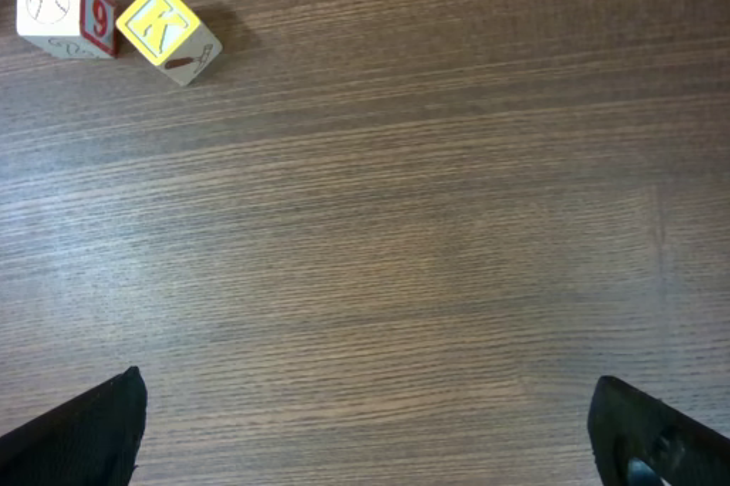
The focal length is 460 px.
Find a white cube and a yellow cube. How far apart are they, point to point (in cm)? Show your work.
White cube: at (64, 10), depth ≈ 21.3 cm
Yellow cube: at (171, 37), depth ≈ 21.1 cm
Gap across the image ≈ 5.3 cm
Depth gap = 21.3 - 21.1 = 0.2 cm
Straight-line distance = sqrt(gap across the image^2 + depth gap^2) = sqrt(5.3^2 + 0.2^2) = 5.3 cm
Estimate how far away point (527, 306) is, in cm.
23.5
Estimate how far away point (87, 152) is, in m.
0.24
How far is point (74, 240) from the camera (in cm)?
24.3
